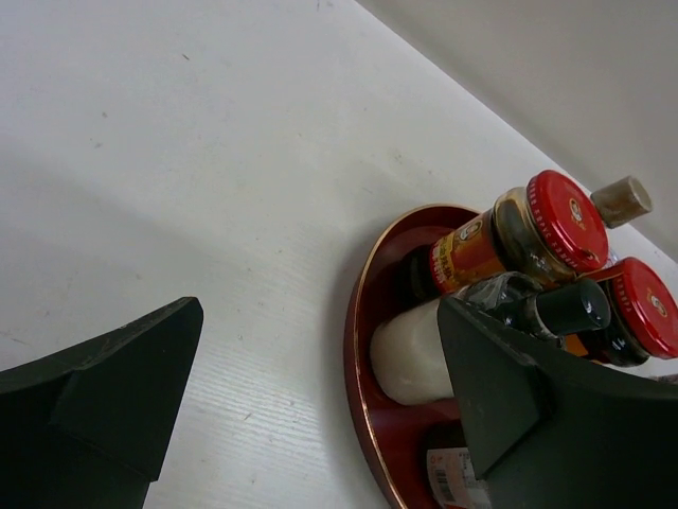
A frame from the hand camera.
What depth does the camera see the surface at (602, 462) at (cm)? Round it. 6 centimeters
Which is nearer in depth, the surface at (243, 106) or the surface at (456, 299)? the surface at (456, 299)
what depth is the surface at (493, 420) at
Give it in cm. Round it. 10 centimeters
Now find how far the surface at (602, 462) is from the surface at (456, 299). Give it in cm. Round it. 8 centimeters
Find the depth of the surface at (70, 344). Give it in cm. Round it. 20 centimeters
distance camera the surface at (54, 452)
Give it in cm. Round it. 7 centimeters
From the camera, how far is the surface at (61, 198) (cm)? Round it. 23 centimeters
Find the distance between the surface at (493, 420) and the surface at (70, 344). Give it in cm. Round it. 20 centimeters
